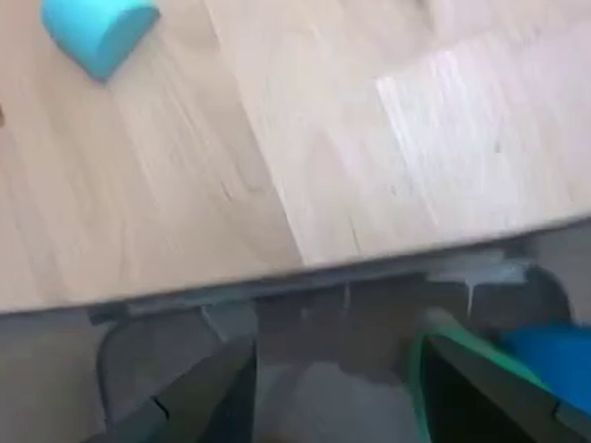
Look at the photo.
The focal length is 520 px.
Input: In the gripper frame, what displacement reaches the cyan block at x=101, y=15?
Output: 78 mm left, then 75 mm up, then 108 mm forward.
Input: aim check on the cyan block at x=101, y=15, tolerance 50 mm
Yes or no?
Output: No.
